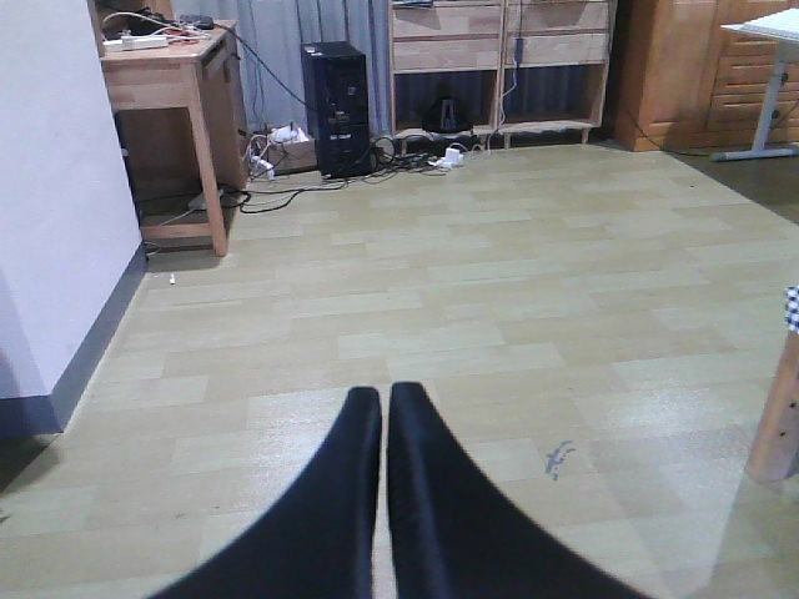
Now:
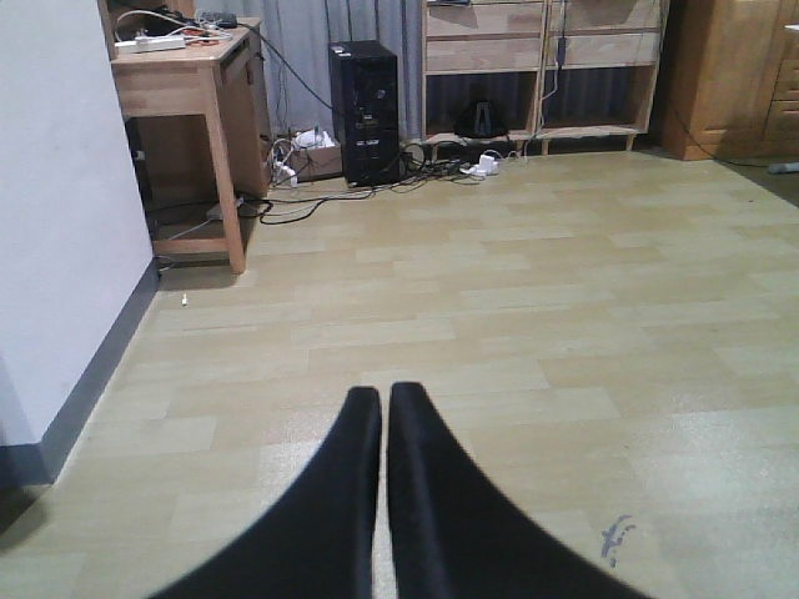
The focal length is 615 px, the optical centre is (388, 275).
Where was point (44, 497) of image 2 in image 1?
[55, 443]
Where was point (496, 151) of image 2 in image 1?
[461, 144]
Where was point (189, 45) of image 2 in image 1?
[171, 44]
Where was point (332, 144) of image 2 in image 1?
[307, 139]
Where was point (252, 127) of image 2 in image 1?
[231, 123]
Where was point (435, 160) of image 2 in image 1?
[404, 153]
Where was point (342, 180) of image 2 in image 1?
[317, 172]
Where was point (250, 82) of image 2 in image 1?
[227, 80]
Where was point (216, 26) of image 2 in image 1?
[195, 27]
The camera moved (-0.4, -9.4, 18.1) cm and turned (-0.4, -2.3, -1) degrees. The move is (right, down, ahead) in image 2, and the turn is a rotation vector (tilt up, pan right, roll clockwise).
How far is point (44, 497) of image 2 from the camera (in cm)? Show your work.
Same point in image 1: (55, 443)
Lens distortion: small
Without the rotation = (55, 443) rotated by (0.4, 2.3, 1) degrees = (84, 430)
Parallax in y = 430 − 497 = -67 px
Pixels from centre = 430 − 275 = 155 px
Depth = (focal length × move down − pixels from centre × move ahead) / parallax = (615 × (-9.4) − 155 × 18.1) / (-67) = (-5781 − 2805.5) / (-67) = -8586.5 / (-67) = 128.2 cm
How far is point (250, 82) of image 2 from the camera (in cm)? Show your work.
Same point in image 1: (227, 80)
Lens distortion: small
Without the rotation = (227, 80) rotated by (0.4, 2.3, 1) degrees = (256, 75)
Parallax in y = 75 − 82 = -7 px, too small to triangulate
Depth by eye ≈ 262.7 cm
